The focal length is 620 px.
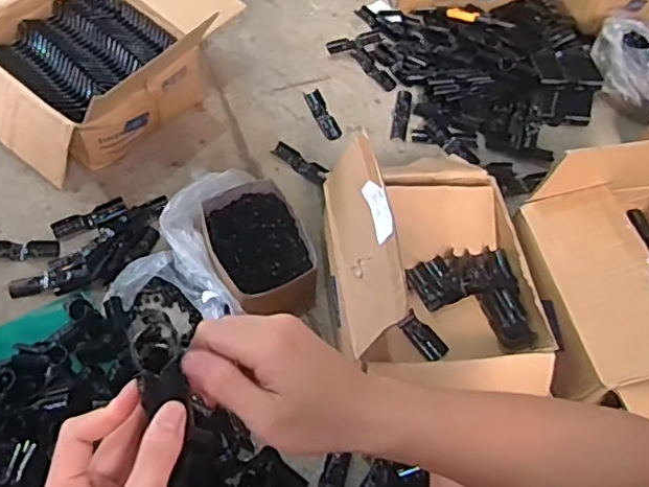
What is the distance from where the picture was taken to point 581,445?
0.410 m

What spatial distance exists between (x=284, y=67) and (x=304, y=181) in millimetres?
305

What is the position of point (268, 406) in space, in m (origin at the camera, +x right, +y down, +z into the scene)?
(-0.035, 0.101, 0.381)

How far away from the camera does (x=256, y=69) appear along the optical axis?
128.6 centimetres

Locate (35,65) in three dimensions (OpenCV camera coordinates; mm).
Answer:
(-528, -325, 1093)

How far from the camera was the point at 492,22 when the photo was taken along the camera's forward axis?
1335 mm

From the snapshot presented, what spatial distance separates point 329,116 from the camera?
122.3cm

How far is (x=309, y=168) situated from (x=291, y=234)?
0.591 ft

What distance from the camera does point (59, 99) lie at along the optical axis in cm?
103.4

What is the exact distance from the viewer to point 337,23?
1.376 m

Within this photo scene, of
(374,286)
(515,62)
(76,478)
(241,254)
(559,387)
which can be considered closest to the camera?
(76,478)

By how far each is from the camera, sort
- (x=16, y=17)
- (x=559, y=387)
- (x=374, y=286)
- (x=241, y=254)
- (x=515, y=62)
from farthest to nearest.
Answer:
(x=515, y=62) > (x=16, y=17) > (x=241, y=254) > (x=559, y=387) > (x=374, y=286)

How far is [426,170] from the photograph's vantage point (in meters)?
1.046

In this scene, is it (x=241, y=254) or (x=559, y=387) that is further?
(x=241, y=254)

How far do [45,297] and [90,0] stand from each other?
0.606 metres

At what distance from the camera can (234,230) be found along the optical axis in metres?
1.019

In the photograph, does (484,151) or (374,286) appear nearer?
(374,286)

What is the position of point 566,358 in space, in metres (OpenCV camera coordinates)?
(0.347, 0.166, 0.910)

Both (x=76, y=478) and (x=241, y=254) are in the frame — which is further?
(x=241, y=254)

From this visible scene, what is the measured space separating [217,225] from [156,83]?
27.7 cm

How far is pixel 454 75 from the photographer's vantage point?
49.40 inches

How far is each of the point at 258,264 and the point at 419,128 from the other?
1.496 ft

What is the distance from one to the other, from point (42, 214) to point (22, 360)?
30.0cm
